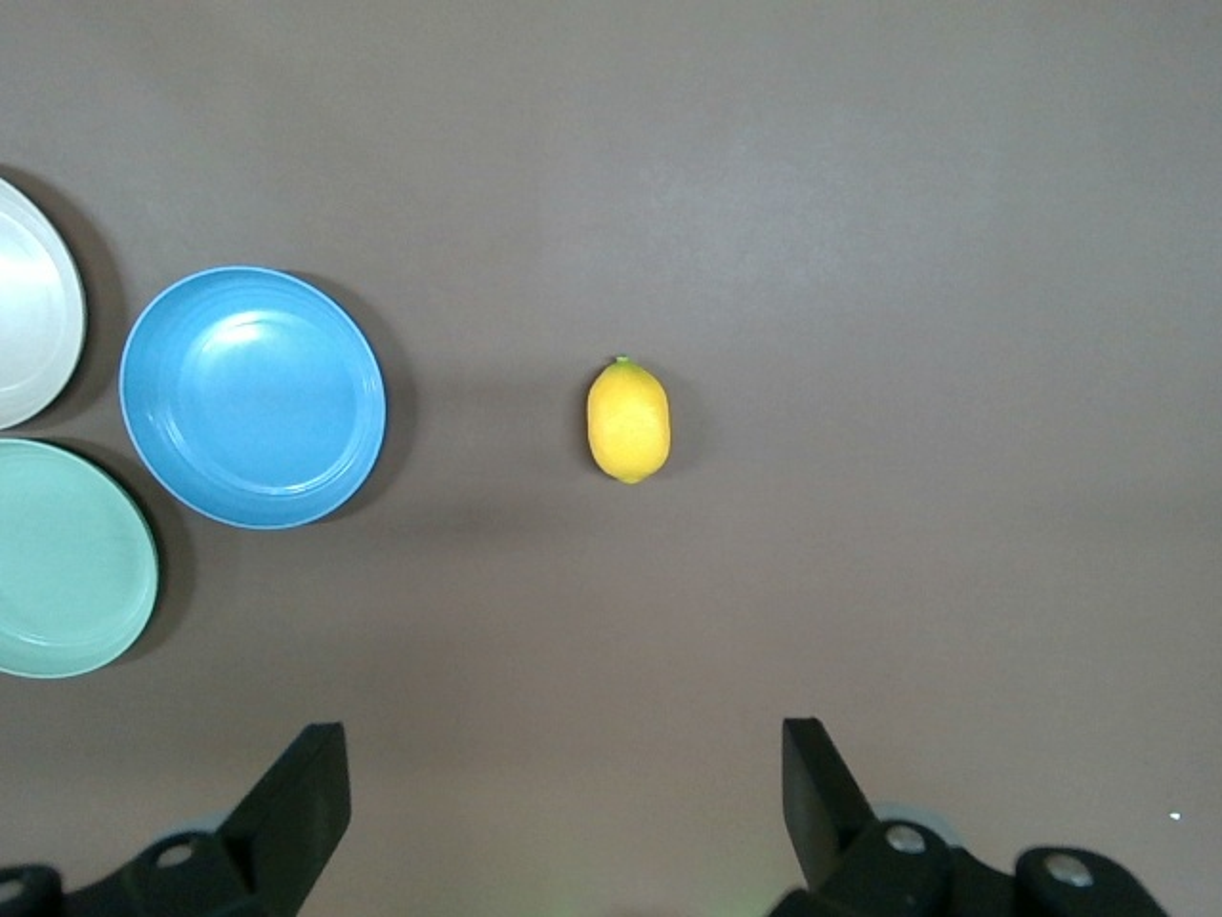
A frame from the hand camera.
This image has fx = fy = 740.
Determine the vector, in centimetres, from the camera's origin to the lemon, with components along x right, y down, z forward.
=> (0.7, -3.9, 51.9)
